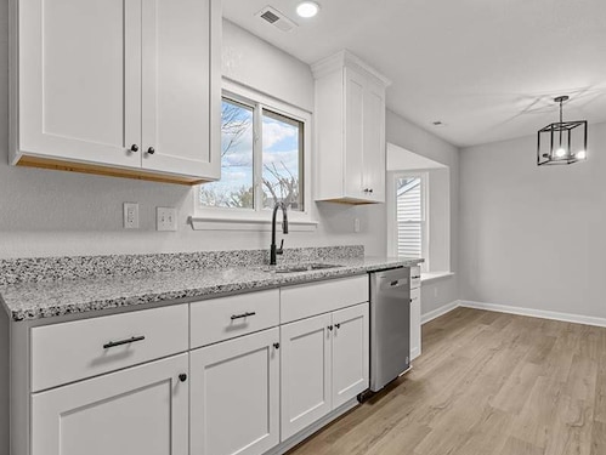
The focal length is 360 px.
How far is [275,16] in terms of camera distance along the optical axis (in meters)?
2.32

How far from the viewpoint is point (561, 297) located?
503 centimetres

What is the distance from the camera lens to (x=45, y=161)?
4.57ft

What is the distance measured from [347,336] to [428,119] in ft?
10.6

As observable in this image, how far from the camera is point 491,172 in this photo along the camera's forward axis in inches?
221

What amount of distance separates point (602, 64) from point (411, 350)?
2822mm

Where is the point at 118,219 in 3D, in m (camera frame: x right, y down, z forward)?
(-0.93, -0.04, 1.72)

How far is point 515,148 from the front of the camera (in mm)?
5397

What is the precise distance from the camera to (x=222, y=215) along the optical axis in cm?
227

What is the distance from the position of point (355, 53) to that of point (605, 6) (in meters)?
1.53

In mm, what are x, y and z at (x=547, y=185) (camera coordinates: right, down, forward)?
(3323, -571, 5149)

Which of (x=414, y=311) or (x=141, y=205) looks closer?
(x=141, y=205)

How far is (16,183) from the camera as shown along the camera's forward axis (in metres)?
1.42

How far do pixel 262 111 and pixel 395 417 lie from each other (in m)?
2.29

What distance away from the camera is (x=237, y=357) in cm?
152

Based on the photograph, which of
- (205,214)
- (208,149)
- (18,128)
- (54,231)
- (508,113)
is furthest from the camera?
(508,113)

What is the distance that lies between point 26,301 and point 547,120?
215 inches

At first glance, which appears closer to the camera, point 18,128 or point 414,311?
point 18,128

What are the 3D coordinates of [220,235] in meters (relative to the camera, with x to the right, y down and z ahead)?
(-0.53, 0.06, 2.22)

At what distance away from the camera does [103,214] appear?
167 cm

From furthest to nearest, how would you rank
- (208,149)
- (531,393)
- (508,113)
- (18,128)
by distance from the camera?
(508,113), (531,393), (208,149), (18,128)

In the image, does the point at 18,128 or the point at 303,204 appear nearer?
the point at 18,128

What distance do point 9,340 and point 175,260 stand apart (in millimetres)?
807
